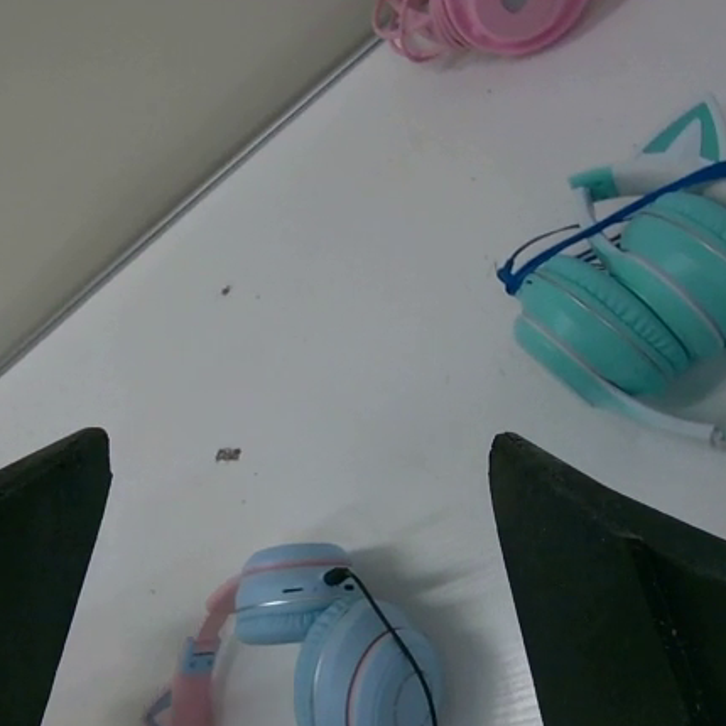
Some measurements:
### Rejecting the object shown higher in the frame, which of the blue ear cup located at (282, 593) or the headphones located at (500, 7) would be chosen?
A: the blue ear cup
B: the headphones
A

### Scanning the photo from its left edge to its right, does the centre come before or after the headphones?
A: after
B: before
B

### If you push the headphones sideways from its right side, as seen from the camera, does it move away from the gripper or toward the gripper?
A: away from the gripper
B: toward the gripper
B

